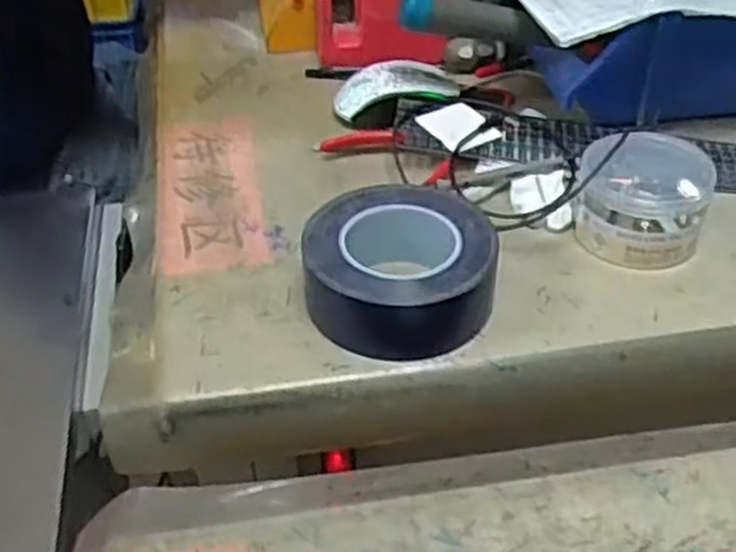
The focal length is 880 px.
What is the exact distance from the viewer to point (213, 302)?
62.1cm

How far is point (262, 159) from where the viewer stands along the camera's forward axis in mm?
754

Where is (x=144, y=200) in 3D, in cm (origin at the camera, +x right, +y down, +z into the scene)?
(-18.1, -6.1, 72.0)

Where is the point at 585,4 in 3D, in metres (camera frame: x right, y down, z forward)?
(0.176, -0.220, 0.706)

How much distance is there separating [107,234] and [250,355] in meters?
0.417

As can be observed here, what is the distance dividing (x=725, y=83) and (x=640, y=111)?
0.077 m

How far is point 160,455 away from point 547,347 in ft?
0.869

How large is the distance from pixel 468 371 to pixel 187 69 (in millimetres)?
489

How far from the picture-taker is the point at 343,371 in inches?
22.68

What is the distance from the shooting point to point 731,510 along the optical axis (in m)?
0.493

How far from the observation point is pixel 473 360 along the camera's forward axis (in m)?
0.584

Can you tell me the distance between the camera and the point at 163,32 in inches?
37.65

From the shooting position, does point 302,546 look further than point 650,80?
No

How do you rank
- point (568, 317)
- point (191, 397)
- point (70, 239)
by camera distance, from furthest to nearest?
point (70, 239), point (568, 317), point (191, 397)

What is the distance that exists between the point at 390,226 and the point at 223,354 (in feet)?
0.472

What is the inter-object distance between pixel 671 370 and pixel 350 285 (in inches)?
9.10

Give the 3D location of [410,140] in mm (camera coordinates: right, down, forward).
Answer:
(36, -116, 752)

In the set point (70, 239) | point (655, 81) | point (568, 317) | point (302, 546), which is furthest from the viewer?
point (70, 239)

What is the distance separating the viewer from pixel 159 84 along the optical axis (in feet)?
2.911

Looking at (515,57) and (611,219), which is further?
(515,57)

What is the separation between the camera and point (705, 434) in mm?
549

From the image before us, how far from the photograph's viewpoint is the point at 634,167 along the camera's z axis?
0.682m

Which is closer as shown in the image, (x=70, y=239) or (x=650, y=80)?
(x=650, y=80)
